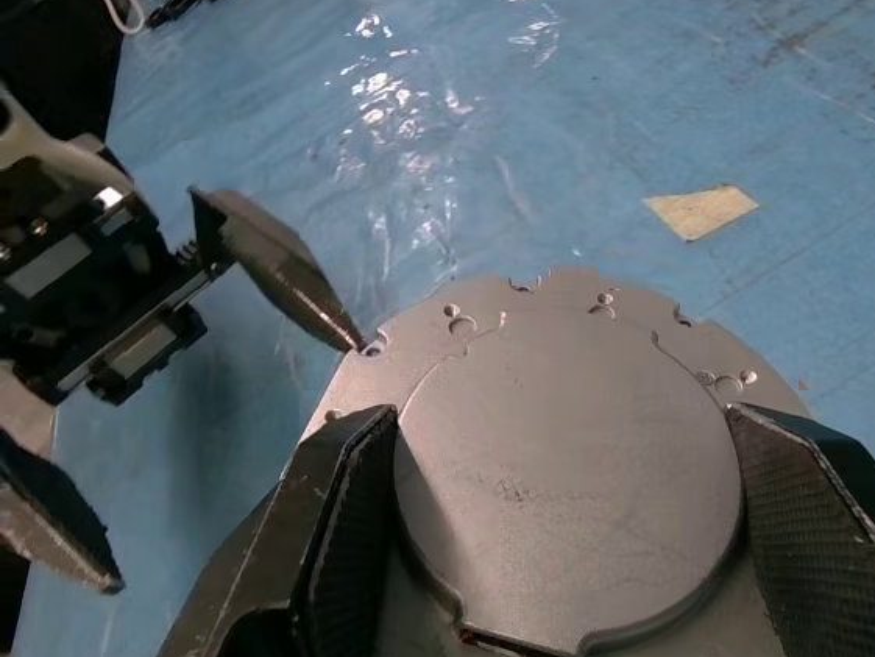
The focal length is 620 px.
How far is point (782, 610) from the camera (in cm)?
8.0
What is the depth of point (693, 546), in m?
0.083
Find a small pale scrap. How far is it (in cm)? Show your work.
Pixel: (697, 213)
Edges: (664, 220), (757, 203)
Size in pixels = √((757 - 664)² + (220 - 203)²) = 95 px
Actual size ≈ 2.9 cm
Depth = focal length · actual size / size in pixels = 620 · 2.9 / 95 = 18.9 cm
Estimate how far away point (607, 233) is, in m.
0.210
